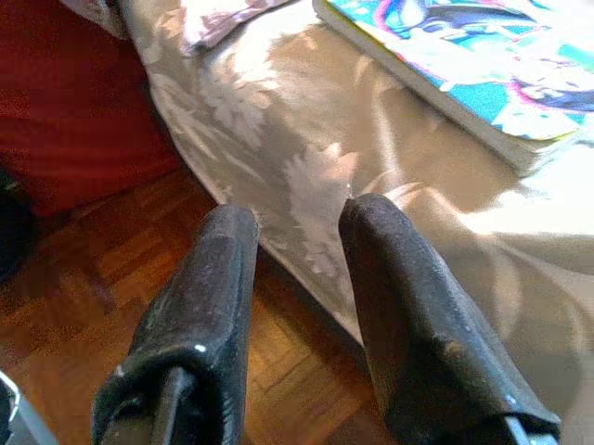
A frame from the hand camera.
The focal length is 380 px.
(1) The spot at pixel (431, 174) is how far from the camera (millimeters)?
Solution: approx. 206 millimeters
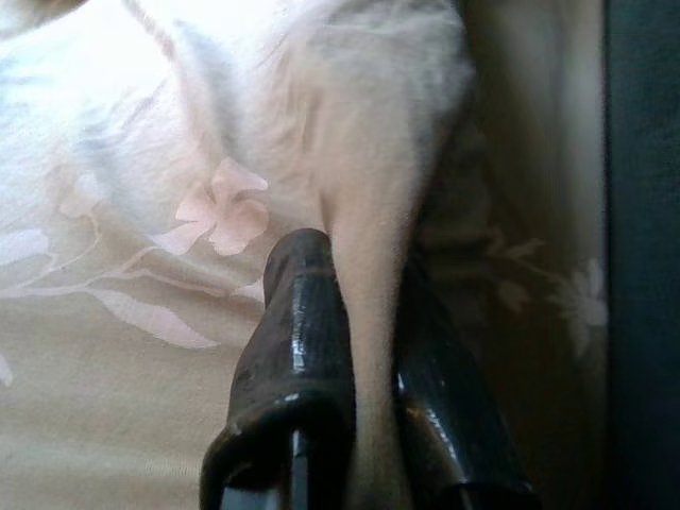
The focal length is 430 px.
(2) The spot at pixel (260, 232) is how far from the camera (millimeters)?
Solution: approx. 109 millimeters
